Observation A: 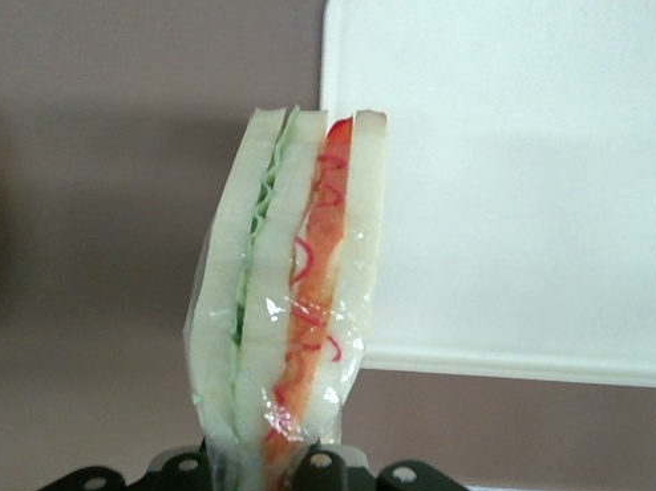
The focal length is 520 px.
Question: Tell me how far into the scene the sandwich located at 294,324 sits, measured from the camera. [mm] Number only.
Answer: 133

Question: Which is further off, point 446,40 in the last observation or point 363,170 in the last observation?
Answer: point 446,40 in the last observation

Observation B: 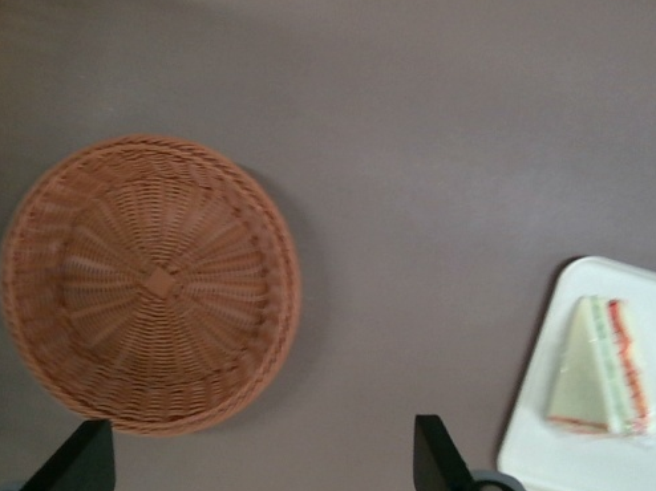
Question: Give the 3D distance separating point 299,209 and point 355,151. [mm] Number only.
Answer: 84

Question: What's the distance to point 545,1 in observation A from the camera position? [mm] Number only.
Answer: 303

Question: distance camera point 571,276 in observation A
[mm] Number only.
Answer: 360

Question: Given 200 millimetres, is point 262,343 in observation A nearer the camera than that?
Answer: Yes

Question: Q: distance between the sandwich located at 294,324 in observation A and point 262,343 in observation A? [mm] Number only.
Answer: 9

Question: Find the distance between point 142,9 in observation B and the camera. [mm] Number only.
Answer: 535

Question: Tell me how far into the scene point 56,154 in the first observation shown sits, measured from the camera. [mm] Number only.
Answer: 349

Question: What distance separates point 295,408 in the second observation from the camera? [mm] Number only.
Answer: 560

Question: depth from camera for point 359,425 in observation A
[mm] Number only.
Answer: 413

